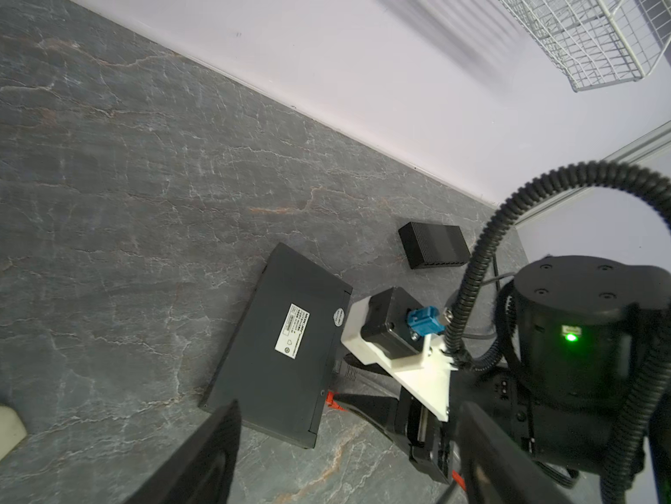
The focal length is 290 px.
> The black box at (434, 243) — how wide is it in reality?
About 0.074 metres.
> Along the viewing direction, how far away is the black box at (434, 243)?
That's 0.477 metres.
